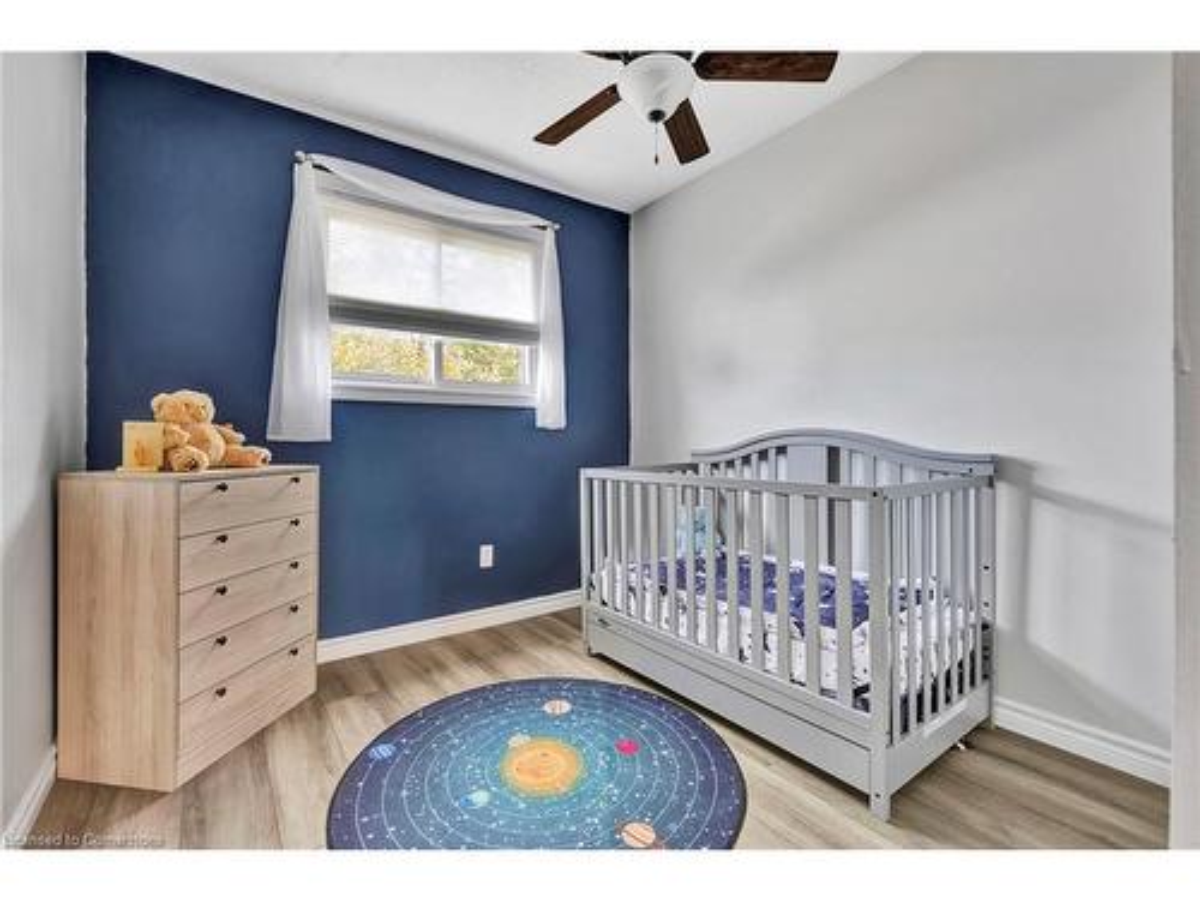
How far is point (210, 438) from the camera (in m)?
1.687
